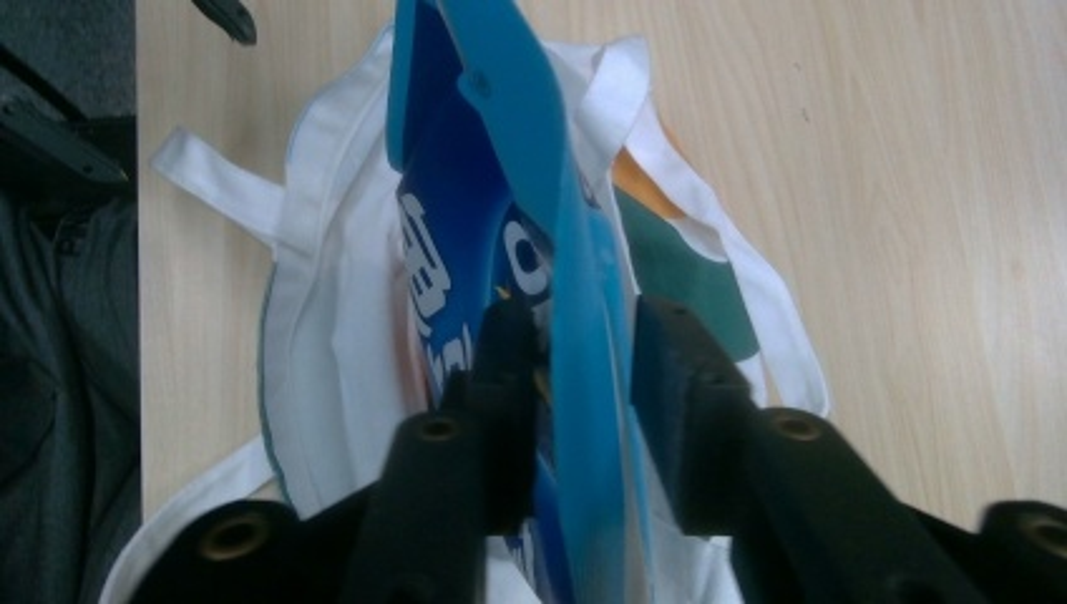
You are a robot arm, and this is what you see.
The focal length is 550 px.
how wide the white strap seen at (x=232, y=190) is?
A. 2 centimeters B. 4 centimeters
A
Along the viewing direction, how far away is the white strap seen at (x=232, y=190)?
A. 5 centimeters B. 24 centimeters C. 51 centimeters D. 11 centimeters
B
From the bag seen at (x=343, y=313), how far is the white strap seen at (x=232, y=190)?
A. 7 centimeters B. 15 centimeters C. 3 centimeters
A
